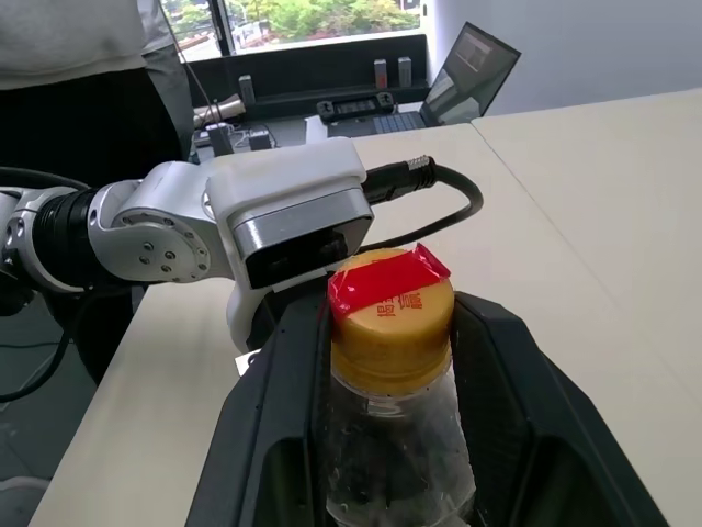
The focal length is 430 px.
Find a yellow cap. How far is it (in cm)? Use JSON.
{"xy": [391, 348], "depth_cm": 8.6}
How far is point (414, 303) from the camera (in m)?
0.090
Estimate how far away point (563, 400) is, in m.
0.063
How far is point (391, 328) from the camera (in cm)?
8.5
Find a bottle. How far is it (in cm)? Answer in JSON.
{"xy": [398, 463], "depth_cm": 10.2}
